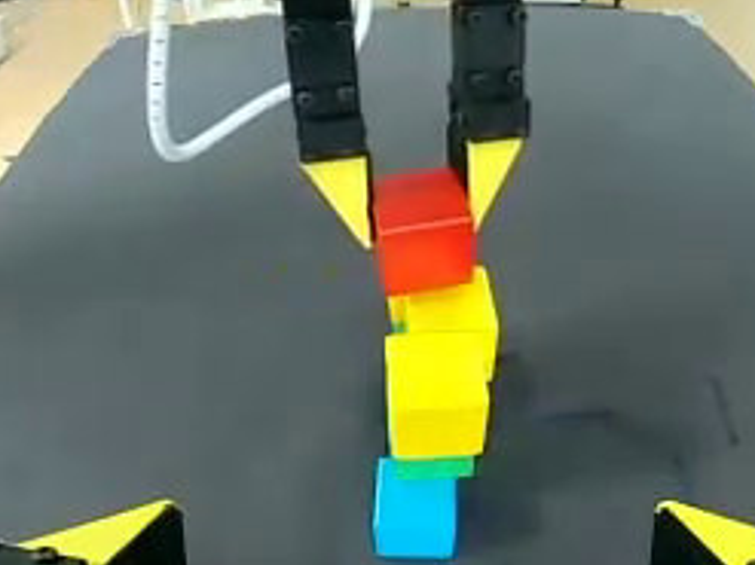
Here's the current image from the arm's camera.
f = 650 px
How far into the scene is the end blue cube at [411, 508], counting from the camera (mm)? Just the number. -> 229
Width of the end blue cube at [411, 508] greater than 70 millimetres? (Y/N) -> N
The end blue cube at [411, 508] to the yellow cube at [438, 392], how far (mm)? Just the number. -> 62
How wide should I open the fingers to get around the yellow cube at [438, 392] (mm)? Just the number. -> 30
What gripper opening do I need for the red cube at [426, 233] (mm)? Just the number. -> 31
